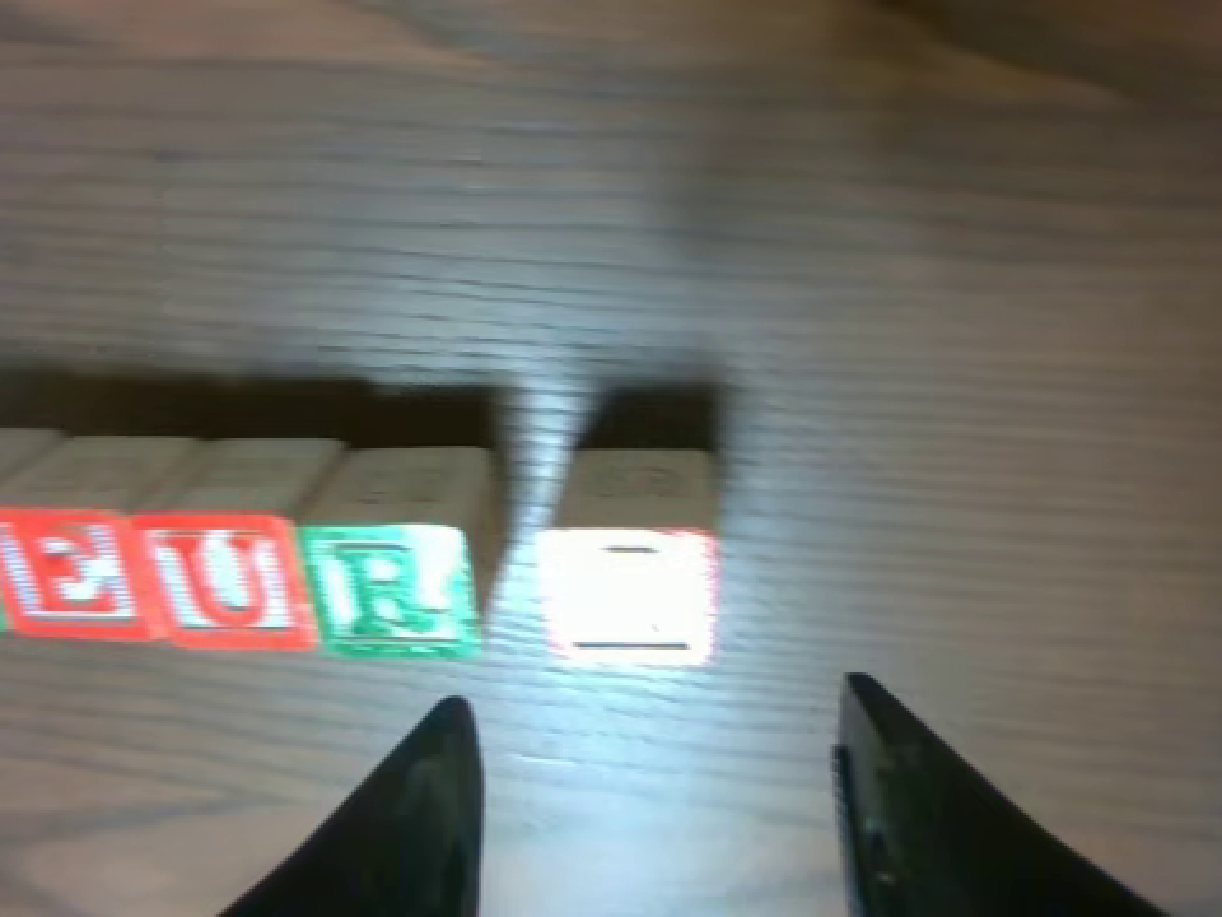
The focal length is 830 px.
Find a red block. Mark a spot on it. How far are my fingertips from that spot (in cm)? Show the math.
Where the fingertips would meet: at (634, 757), depth ~ 9.5 cm
Red block: at (222, 556), depth ~ 14.6 cm
Forward = object depth - fingertip depth = 14.6 - 9.5 = 5.1 cm
Right of the fingertips ~ -7.3 cm
Down from the fingertips ~ -1.7 cm
Distance = sqrt(forward**2 + right**2 + down**2) = sqrt(5.1**2 + (-7.3)**2 + (-1.7)**2) = 9.1 cm
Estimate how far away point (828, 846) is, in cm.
21.3
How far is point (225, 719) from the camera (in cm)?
20.6
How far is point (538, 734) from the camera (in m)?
0.202
